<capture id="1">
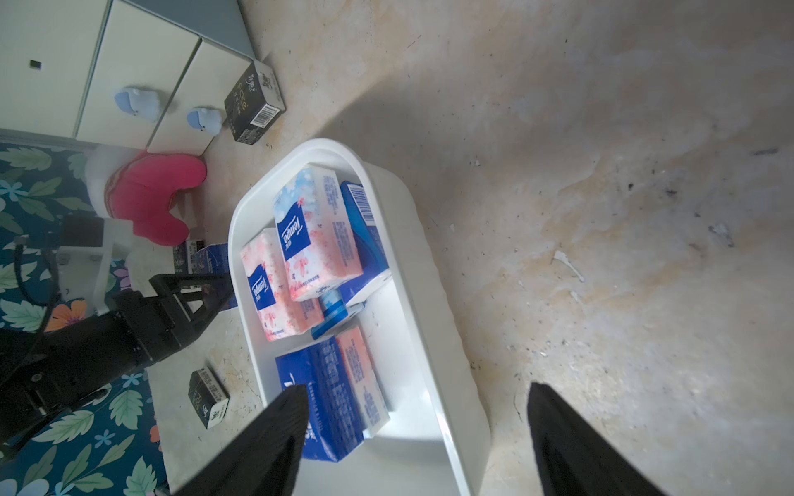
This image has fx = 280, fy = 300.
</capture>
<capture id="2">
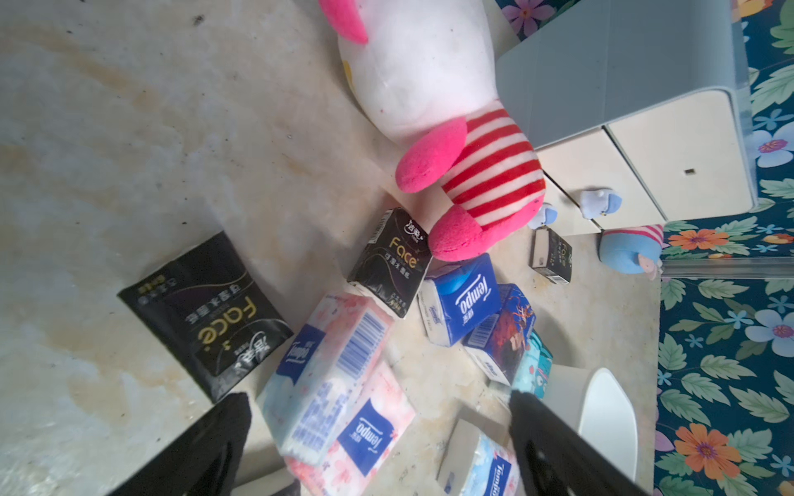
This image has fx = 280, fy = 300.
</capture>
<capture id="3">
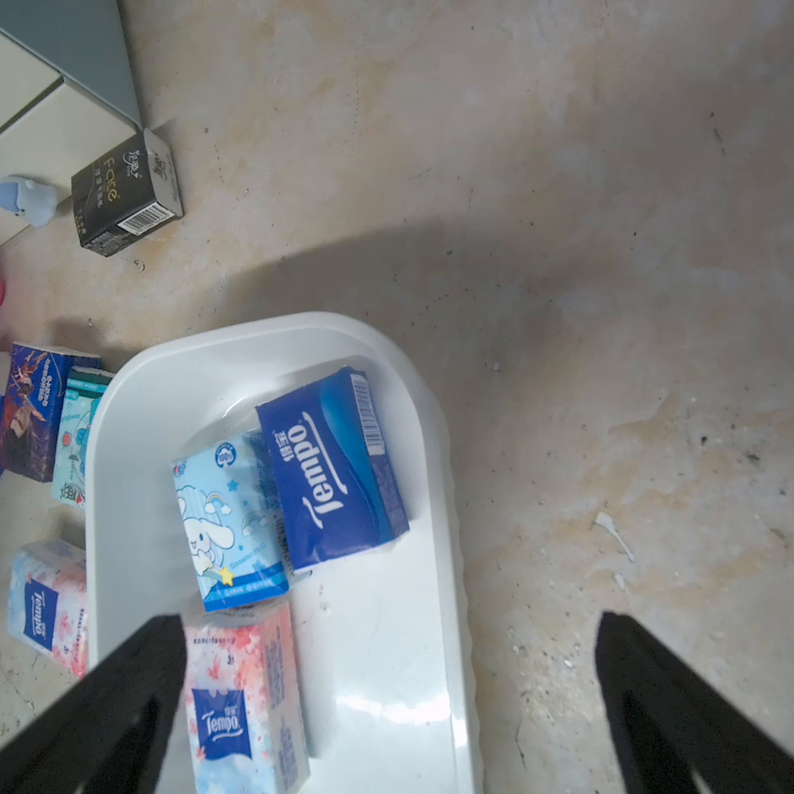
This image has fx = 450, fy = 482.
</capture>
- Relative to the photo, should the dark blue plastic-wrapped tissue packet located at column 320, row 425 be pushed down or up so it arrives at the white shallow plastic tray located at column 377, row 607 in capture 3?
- down
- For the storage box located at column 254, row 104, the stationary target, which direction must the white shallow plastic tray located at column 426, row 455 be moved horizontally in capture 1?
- left
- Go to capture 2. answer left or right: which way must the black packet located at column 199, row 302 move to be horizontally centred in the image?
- right
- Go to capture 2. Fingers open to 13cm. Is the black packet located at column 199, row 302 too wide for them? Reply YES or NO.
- NO
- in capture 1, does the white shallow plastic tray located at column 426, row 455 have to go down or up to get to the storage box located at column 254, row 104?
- up
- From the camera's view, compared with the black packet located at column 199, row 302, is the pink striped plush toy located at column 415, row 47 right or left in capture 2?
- right
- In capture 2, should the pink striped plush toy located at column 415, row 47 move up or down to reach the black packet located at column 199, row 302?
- down
